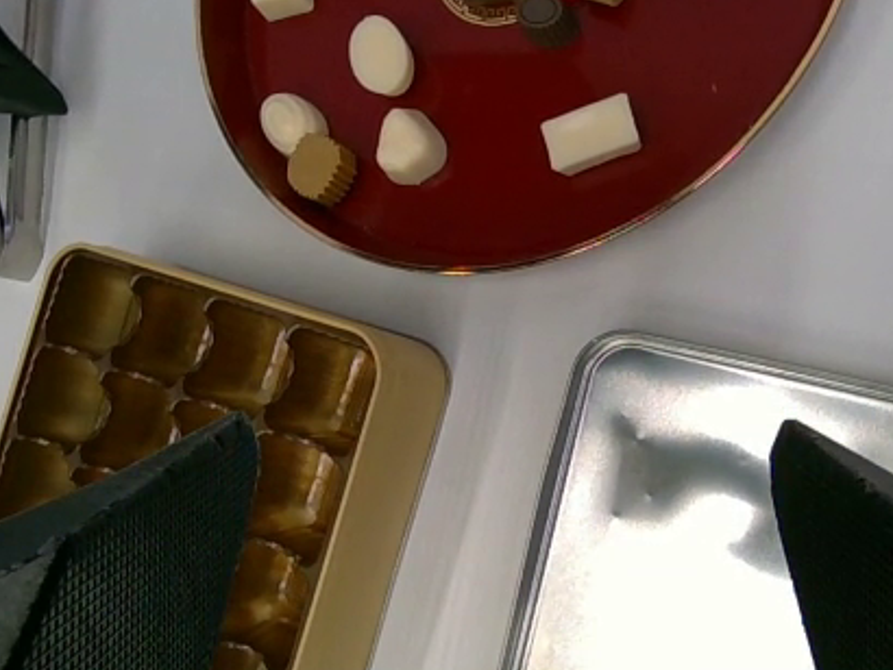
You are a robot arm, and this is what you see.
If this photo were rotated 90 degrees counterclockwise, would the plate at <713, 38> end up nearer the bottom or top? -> Top
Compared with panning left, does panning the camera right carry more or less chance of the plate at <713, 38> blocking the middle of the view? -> More
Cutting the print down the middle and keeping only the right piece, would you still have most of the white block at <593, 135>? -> Yes
